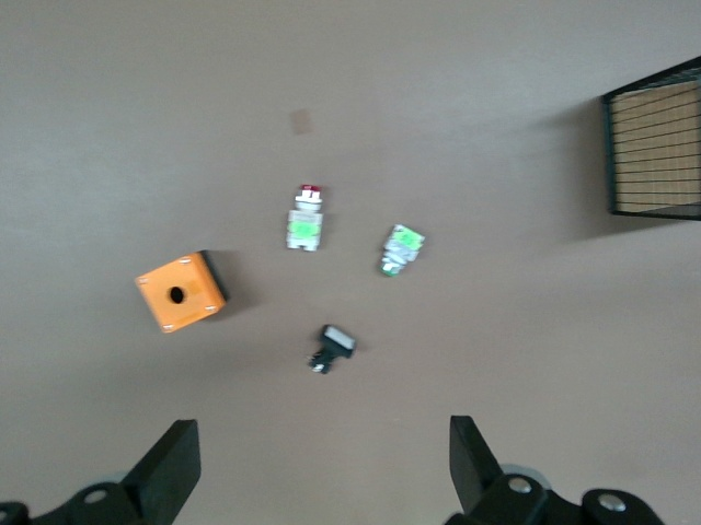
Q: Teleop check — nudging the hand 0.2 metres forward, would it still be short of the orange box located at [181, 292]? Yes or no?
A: yes
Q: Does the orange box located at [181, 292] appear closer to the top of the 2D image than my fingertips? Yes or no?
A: yes
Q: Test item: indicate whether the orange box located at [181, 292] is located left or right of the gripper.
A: left
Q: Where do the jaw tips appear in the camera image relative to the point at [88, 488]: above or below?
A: above
